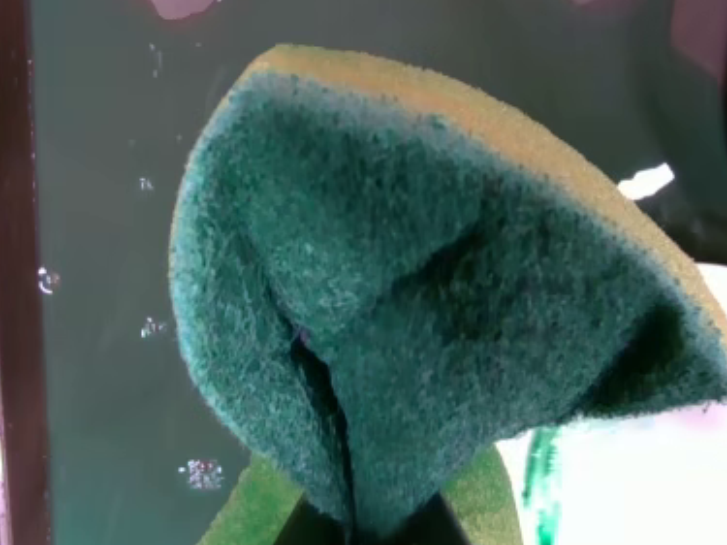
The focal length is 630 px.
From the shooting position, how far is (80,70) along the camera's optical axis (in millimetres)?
182

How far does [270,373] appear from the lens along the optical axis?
7.5cm

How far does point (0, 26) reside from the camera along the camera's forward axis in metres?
0.171

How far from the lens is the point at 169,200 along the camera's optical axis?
0.199 meters

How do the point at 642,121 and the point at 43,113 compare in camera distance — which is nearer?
the point at 43,113

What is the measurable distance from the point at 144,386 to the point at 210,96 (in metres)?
0.100

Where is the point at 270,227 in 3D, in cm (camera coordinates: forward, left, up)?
(7.2, 1.1, 0.5)

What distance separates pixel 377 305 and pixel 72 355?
0.544ft

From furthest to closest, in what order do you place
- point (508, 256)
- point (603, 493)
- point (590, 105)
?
point (603, 493) > point (590, 105) > point (508, 256)

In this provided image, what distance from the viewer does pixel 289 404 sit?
2.96 inches

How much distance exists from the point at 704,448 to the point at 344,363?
10.26 inches

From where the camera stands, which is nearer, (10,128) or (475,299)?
(475,299)

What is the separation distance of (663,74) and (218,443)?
20.7cm

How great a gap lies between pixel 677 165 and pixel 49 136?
0.705 ft

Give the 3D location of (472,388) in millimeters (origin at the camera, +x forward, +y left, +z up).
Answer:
(74, -13, -14)

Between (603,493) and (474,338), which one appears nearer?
(474,338)

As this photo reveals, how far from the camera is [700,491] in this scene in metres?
0.283

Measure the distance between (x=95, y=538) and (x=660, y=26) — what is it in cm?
27.1

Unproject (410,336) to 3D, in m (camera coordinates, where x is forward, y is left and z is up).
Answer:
(0.074, -0.006, -0.008)

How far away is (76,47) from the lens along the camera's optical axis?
18.0 centimetres

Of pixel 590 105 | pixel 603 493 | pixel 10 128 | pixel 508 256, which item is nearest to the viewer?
pixel 508 256

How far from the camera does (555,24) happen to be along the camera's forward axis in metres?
0.206

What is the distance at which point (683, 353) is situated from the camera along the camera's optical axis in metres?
0.073
